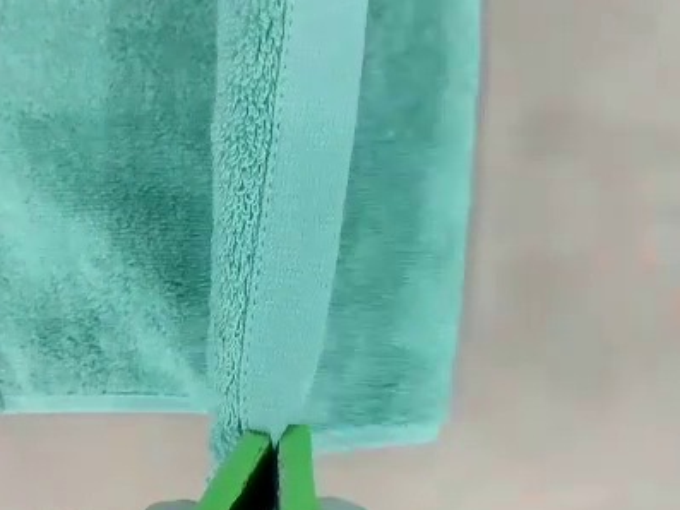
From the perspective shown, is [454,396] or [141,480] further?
[454,396]

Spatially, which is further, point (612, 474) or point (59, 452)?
point (612, 474)

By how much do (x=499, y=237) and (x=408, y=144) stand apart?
0.177ft

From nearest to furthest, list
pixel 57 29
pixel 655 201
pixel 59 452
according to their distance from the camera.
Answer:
pixel 57 29 → pixel 59 452 → pixel 655 201

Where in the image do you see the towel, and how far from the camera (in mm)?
(119, 183), 204 mm

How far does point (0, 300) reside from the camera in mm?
200

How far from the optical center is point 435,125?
233 millimetres

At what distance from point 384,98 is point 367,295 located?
0.074 m

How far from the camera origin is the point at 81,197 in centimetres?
20.2

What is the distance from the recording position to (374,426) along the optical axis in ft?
0.807

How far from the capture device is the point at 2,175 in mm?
195

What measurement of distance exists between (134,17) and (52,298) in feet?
0.342

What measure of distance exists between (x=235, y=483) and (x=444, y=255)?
14.3cm

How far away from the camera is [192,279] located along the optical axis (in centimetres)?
21.5

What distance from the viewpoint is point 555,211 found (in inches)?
9.97

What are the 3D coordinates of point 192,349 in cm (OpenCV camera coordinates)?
(-5.3, 3.5, 22.0)

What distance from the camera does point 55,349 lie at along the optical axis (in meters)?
0.208

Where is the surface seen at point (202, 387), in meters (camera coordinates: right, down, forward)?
(-0.051, 0.049, 0.224)
